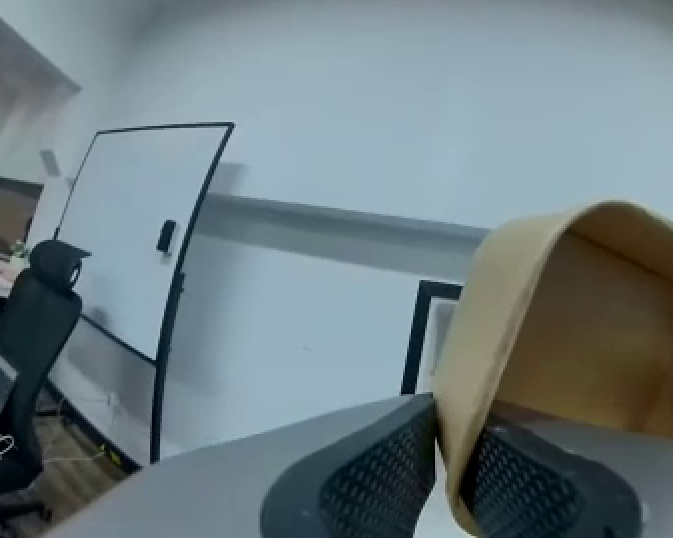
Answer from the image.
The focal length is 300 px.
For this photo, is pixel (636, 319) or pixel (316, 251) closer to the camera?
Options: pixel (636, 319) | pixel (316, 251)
pixel (636, 319)
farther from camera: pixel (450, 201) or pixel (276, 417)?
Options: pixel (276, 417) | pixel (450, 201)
pixel (276, 417)
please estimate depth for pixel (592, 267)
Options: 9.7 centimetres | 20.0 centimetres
9.7 centimetres
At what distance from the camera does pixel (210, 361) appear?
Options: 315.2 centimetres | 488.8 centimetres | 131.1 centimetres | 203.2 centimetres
131.1 centimetres
